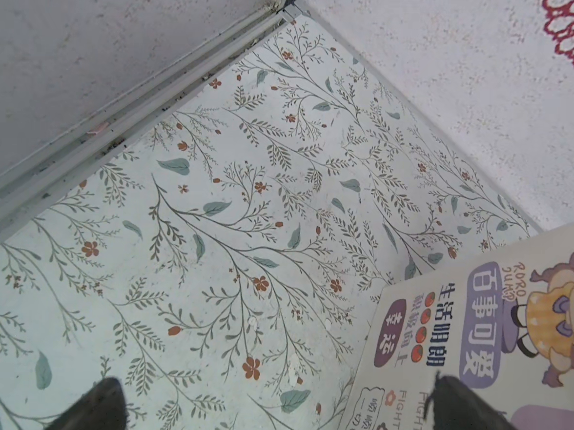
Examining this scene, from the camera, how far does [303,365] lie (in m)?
0.33

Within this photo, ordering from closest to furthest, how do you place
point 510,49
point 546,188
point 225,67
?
point 225,67, point 510,49, point 546,188

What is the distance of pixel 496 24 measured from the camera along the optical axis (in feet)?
1.50

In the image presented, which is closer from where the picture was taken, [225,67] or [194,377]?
[194,377]

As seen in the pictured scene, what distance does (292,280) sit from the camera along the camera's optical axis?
360mm

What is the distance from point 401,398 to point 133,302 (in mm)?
241

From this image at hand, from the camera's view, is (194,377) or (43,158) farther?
(43,158)

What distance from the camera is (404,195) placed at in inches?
18.69

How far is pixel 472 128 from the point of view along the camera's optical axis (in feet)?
1.86

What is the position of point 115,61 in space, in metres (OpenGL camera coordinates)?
(-0.189, 0.158, -0.357)

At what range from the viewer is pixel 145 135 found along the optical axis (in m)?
0.35

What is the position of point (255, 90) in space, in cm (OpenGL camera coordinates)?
(-4.3, 15.6, -43.6)

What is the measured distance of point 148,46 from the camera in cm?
38.6

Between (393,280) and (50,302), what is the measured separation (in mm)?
356

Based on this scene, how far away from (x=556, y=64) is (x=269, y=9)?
42.7cm

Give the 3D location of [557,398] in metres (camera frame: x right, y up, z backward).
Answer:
(0.145, -0.092, -0.179)

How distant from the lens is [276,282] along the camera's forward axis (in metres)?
0.35

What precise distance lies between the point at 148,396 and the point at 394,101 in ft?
1.67

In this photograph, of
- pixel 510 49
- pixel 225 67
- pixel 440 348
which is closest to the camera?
pixel 440 348

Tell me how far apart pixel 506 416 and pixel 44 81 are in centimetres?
43.0

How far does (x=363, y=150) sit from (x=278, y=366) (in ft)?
0.97

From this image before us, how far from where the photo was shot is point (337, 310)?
0.37 metres
